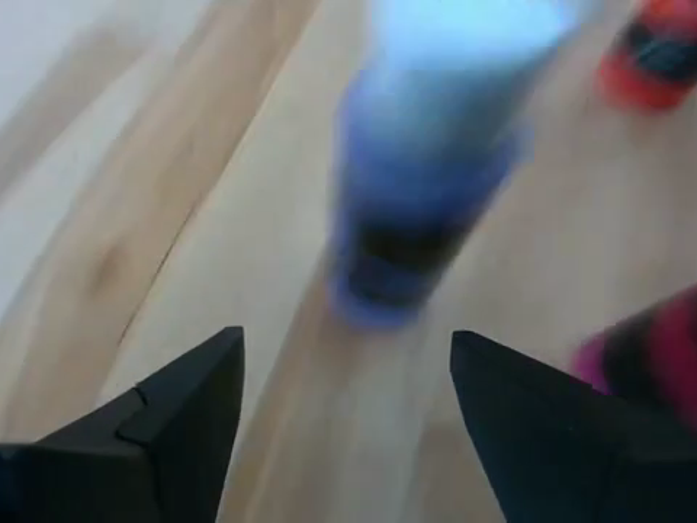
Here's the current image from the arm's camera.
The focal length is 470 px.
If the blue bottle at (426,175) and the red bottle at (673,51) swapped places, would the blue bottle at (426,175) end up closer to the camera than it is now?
No
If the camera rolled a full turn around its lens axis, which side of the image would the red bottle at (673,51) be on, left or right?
Right
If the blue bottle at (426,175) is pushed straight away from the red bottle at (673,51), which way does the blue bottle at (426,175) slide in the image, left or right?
Left
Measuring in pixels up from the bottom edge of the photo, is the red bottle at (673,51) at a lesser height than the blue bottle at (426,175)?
No
